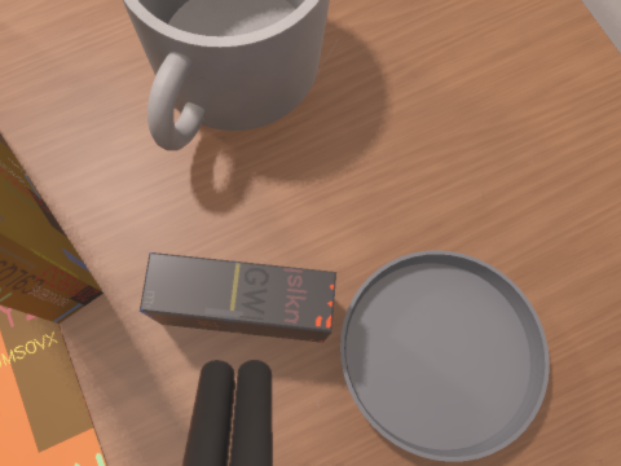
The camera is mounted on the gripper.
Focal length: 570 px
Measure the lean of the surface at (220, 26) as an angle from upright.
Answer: about 90 deg
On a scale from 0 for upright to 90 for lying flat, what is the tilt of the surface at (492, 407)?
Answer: about 90 deg
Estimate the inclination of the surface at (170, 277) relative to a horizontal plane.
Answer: about 0 deg
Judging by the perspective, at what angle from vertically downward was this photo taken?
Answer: about 16 deg
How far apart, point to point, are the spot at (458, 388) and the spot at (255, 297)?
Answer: about 0.095 m
